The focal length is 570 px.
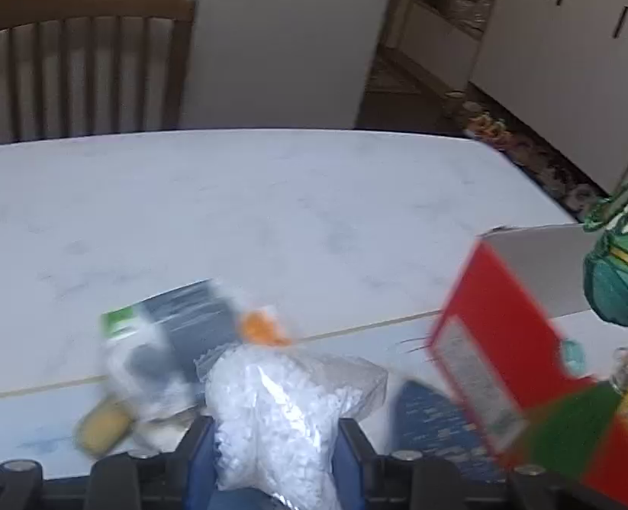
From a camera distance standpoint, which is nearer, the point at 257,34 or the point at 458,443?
the point at 458,443

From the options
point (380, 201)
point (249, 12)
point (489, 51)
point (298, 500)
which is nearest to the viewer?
point (298, 500)

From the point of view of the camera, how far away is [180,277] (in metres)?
0.430

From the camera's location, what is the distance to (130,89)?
43.92 inches

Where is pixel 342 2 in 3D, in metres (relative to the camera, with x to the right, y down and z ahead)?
(0.075, -0.618, 1.298)

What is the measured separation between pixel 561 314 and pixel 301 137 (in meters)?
0.340

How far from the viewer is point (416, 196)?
0.597 meters

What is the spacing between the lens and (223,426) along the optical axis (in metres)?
0.150

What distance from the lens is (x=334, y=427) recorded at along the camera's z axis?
0.488ft

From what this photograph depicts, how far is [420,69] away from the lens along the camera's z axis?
3.006m

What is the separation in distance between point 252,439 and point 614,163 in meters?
2.312

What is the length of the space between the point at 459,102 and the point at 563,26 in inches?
26.06

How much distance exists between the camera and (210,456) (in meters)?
0.134

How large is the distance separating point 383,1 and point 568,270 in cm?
111.0

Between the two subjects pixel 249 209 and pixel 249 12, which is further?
pixel 249 12

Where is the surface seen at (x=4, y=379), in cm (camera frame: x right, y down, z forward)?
(-19.9, 7.7, 32.1)

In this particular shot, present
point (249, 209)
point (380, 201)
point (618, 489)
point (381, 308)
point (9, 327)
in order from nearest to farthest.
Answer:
point (618, 489) < point (9, 327) < point (381, 308) < point (249, 209) < point (380, 201)

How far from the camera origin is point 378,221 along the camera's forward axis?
546 millimetres

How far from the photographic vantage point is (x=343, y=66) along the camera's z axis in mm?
1432

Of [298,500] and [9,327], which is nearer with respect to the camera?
[298,500]

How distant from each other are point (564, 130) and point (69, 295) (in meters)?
2.324

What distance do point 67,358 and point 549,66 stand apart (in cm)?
242.9

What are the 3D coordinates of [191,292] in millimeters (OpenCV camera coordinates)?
(-71, 22, 328)
